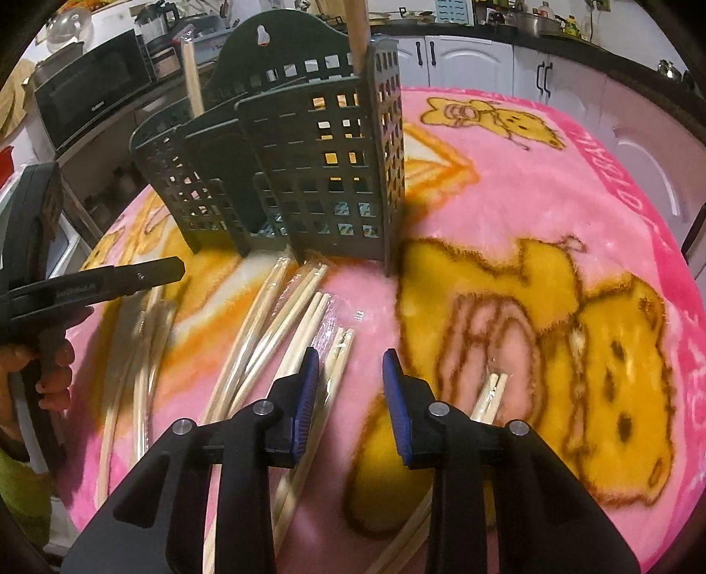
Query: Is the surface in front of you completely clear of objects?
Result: No, it isn't.
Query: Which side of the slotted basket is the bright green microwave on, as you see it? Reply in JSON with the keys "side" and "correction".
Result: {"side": "left", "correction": "The microwave is black, not bright green."}
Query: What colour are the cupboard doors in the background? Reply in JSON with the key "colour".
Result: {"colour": "white"}
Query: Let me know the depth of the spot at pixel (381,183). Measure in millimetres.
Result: Approximately 116 millimetres
